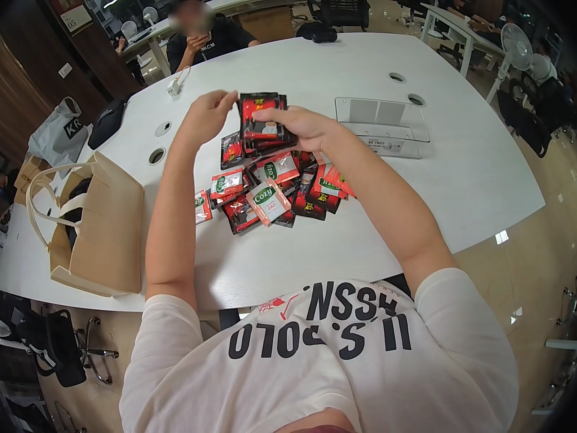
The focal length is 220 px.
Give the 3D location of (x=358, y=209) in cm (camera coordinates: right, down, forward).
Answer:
(13.7, -1.3, 41.6)

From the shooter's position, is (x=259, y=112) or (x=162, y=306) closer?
(x=162, y=306)

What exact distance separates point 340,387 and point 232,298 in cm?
26.8

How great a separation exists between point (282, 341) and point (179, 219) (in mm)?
233

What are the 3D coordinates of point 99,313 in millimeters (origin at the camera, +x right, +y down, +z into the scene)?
(-1428, 749, 1093)

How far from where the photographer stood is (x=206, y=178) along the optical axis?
48.0 cm

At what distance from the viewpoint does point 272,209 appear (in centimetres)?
41.8

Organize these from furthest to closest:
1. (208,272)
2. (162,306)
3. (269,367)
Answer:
(208,272) → (162,306) → (269,367)

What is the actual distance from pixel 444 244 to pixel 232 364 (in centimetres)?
34.0

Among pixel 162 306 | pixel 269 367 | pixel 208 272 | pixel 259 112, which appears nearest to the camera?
pixel 269 367

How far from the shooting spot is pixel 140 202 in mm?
477

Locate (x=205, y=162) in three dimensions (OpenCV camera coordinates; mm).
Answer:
(-204, -134, 505)

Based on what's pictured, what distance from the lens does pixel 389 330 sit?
214mm

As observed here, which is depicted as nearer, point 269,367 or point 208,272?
point 269,367

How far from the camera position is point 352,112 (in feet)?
1.546

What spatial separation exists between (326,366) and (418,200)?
26.2 cm

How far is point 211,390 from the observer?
0.174 metres

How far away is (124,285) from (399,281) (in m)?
0.559

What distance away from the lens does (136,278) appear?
0.392 meters

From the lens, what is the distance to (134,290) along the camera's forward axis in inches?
14.96

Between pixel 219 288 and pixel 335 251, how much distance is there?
0.229m

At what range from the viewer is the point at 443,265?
25.7 cm
